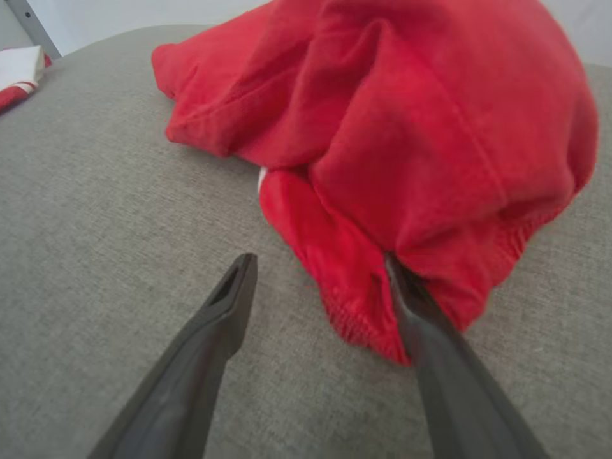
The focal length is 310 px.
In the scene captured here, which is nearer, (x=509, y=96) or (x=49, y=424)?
(x=509, y=96)

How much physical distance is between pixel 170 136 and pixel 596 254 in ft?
0.61

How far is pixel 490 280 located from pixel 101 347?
0.417ft

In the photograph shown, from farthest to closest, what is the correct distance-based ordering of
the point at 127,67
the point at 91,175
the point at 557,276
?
the point at 127,67, the point at 91,175, the point at 557,276

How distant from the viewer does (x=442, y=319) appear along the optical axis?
76mm

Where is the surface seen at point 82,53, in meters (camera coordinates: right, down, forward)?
(-0.200, -0.157, 0.300)

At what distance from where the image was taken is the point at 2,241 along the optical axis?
0.499ft

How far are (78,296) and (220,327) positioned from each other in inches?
3.15

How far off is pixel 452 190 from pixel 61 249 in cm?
15.7

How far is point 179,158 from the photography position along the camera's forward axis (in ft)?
0.54

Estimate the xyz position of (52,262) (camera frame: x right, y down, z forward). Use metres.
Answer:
(-0.107, 0.014, 0.137)

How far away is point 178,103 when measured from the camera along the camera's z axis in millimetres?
165

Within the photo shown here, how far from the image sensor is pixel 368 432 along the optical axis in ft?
0.25

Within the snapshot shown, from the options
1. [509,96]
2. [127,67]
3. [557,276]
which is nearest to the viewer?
[509,96]

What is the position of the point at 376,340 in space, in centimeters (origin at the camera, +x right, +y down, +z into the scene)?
(2.0, 3.2, 8.7)

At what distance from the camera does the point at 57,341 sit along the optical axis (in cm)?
11.3

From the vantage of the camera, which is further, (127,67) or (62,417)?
(127,67)

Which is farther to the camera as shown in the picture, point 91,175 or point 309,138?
point 91,175

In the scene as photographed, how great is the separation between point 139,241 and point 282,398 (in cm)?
8.9

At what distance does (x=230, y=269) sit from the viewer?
0.324 feet

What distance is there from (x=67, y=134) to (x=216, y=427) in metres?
0.20

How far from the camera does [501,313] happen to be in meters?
0.09

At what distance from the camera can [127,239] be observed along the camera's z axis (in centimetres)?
13.6
